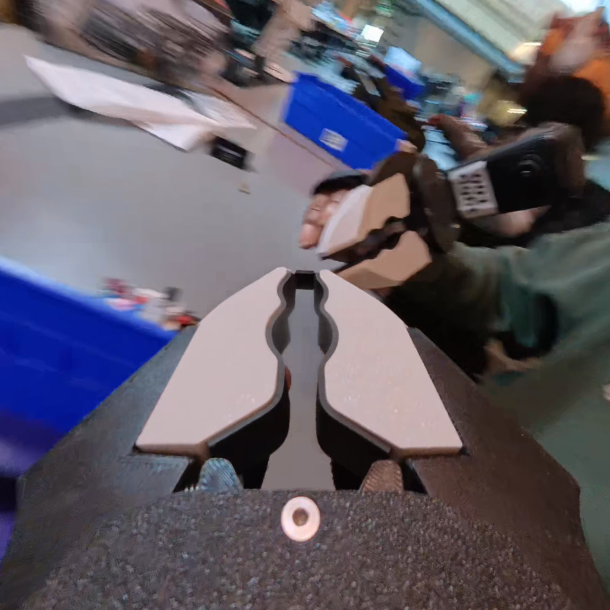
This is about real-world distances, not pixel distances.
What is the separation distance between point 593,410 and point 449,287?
0.599 ft

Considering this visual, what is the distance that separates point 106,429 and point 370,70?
4.988 feet

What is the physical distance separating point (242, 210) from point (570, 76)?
1186 millimetres

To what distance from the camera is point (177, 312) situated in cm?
24.8

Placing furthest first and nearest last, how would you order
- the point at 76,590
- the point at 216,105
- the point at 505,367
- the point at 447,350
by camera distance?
the point at 216,105 → the point at 505,367 → the point at 447,350 → the point at 76,590

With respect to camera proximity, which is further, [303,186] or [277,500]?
[303,186]

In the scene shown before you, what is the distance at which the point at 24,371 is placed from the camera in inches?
6.26

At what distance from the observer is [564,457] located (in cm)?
24.7

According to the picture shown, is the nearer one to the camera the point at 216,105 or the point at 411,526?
the point at 411,526

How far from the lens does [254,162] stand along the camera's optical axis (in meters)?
0.536

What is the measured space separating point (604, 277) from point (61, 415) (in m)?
0.451

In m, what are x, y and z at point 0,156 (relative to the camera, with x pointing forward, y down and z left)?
(0.290, -0.136, 0.277)

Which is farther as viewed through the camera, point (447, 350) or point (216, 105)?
point (216, 105)

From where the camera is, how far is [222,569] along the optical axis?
0.045m

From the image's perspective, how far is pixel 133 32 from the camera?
1.614 ft

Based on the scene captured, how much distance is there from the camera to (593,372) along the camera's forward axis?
27.4 cm

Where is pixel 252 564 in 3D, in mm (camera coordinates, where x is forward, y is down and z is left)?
(45, 35, 7)

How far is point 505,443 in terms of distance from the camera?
65mm

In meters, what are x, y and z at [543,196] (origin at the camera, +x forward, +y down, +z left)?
(0.202, -0.070, -0.152)

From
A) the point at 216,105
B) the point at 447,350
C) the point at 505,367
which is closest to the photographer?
the point at 447,350

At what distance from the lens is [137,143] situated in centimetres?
40.9

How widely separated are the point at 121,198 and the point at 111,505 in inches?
13.68

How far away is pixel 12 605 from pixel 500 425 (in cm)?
8.5
